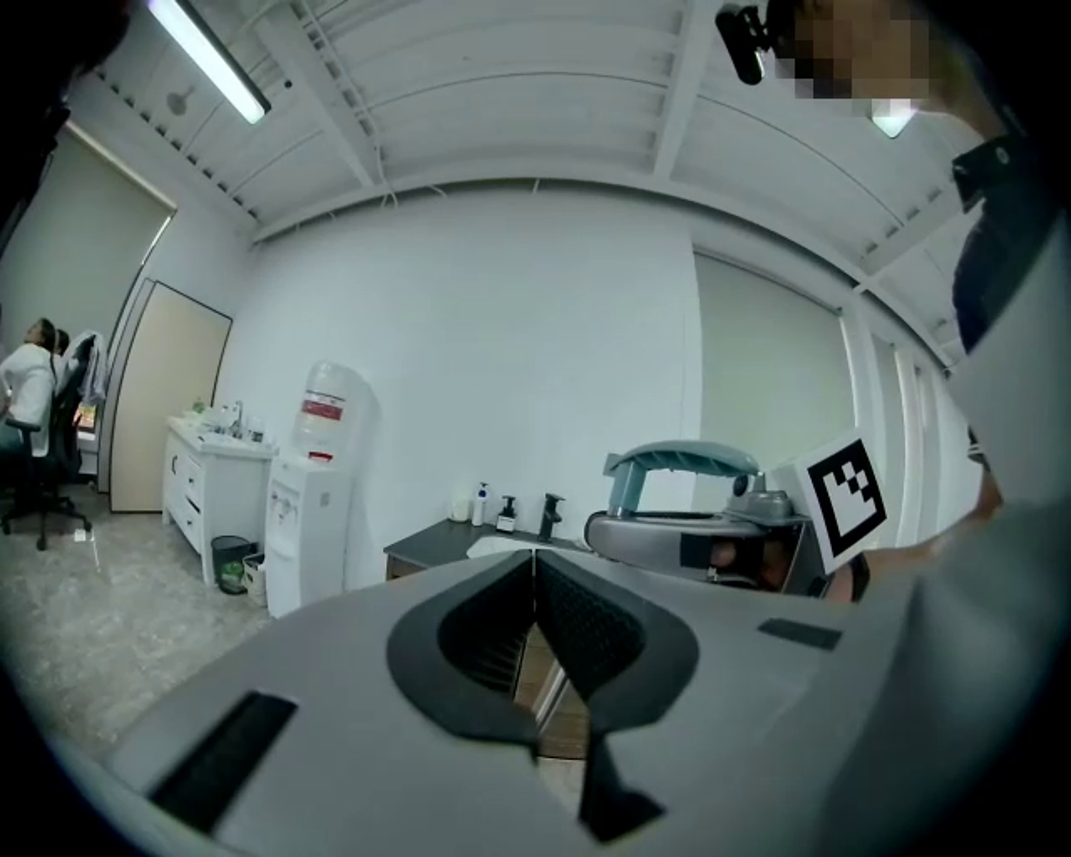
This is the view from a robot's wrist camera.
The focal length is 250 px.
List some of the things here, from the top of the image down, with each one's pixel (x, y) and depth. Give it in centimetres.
- white bucket: [325, 415]; 95.3 cm
- black faucet: [551, 516]; 87.8 cm
- white sink: [491, 544]; 82.8 cm

